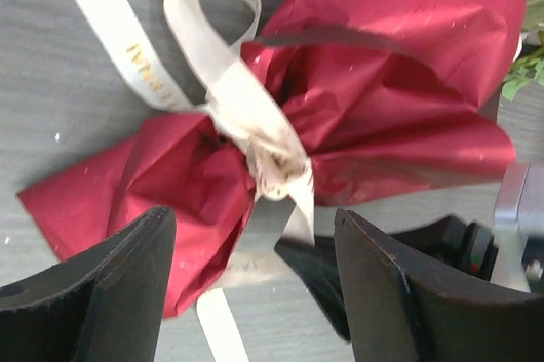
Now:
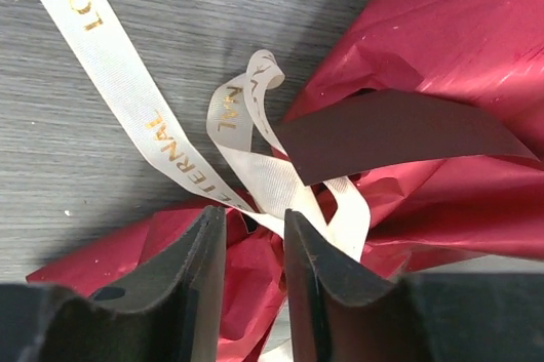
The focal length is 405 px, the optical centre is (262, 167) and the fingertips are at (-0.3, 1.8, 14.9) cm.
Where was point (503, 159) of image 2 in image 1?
[411, 84]
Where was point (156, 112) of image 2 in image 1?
[135, 40]
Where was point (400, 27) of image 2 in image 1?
out of view
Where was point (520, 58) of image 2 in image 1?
[415, 6]
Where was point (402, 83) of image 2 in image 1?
[335, 22]
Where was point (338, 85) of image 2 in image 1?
[288, 24]
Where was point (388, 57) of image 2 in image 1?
[323, 3]
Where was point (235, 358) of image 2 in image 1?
[209, 249]
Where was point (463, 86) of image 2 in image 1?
[377, 24]
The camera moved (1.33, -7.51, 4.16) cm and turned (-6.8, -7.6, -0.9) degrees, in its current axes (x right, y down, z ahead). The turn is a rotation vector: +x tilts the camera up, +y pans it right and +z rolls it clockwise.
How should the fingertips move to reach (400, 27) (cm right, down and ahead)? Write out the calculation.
Same point in image 1: out of view, so can't triangulate
Depth by eye ≈ 17.5 cm
Right of the camera = (x − centre x) × depth ÷ focal length = (400 − 262) × 17.5 ÷ 405 = 6.0 cm
Down from the camera = (y − centre y) × depth ÷ focal length = (27 − 167) × 17.5 ÷ 405 = -6.0 cm
Offset = (right, down, depth) − fingertips = (6.0, -6.0, 17.5) − (-0.3, 1.8, 14.9) = (6.3, -7.8, 2.6) cm
Between the fingers? no
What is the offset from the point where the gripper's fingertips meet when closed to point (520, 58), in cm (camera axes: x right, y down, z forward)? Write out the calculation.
Same point in image 1: (415, 6)
Lens distortion: small
With the camera's turn undone = (415, 6) rotated by (6.8, 7.6, 0.9) degrees = (495, -62)
Shift in y = -62 − 58 = -120 px
Pixels from centre = -62 − 167 = -229 px
Depth = (focal length × move down − pixels from centre × move ahead) ÷ shift = (405 × (-7.51) − (-229) × 4.16) ÷ (-120) = (-3041.55 − (-952.64)) ÷ (-120) = -2088.91 ÷ (-120) = 17.4 cm
Right of the camera ≈ 11.3 cm
Down from the camera ≈ -4.7 cm
Offset = (right, down, depth) − fingertips = (11.3, -4.7, 17.4) − (-0.3, 1.8, 14.9) = (11.6, -6.5, 2.5) cm
Between the fingers? no
